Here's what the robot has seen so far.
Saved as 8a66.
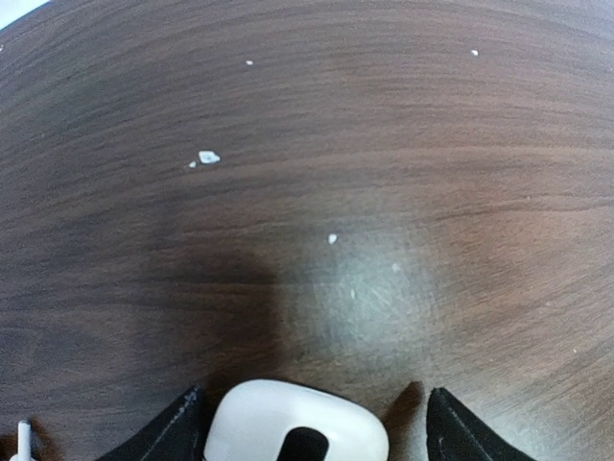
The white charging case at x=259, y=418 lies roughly 0.019 meters from the fingertips.
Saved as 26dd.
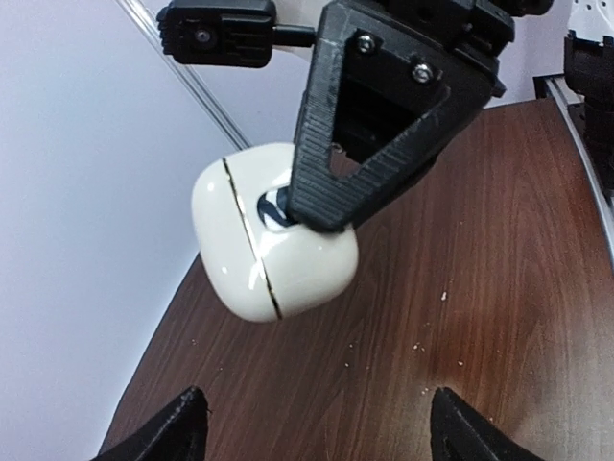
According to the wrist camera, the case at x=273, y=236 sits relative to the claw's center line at 0.053 meters up.
